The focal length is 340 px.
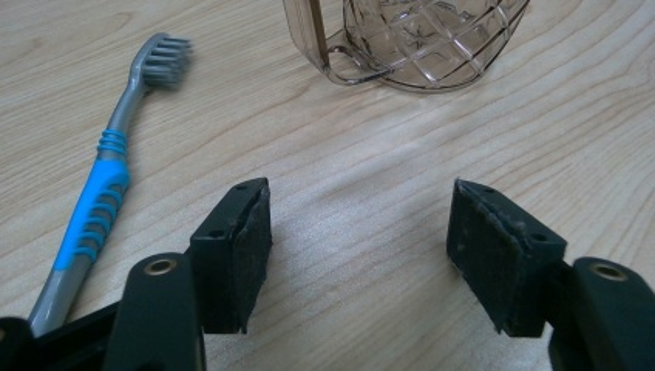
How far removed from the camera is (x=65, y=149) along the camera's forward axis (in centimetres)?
12.5

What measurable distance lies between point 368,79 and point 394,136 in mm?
25

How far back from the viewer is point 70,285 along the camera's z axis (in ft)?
0.302

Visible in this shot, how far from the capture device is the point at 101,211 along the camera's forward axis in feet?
0.334

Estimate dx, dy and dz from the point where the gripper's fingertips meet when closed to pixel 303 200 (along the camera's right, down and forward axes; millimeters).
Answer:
(-18, -1, 2)

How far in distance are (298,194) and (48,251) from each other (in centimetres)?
8.1

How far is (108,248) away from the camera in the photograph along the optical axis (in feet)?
0.346

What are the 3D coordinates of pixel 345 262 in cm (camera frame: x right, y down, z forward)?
(0.6, 2.4, 10.3)

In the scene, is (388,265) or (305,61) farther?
(305,61)

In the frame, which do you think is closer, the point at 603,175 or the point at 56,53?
the point at 603,175

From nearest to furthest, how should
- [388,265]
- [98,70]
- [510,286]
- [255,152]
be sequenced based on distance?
[510,286] < [388,265] < [255,152] < [98,70]

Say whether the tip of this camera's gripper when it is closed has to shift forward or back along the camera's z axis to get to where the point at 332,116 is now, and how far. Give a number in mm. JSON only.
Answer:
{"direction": "forward", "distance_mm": 21}

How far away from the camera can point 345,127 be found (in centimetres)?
13.0

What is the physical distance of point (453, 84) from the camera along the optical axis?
0.450 feet

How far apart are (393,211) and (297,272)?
37mm

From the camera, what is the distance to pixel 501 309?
0.231 ft

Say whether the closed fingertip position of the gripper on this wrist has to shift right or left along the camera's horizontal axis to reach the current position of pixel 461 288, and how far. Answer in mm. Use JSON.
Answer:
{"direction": "right", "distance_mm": 30}

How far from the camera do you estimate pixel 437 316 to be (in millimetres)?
95

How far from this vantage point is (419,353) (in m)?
0.090

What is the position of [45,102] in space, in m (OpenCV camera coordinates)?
(-0.116, -0.034, 0.137)

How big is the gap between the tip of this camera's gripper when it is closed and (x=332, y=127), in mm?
35

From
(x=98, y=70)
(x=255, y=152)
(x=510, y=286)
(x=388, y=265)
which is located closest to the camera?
(x=510, y=286)

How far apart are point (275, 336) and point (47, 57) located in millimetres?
161

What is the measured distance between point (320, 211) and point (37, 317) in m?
0.081

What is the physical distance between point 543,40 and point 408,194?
4.39 inches

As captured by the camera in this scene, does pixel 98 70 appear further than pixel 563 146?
Yes

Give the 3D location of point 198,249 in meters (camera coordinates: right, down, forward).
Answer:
(-0.025, 0.013, 0.065)
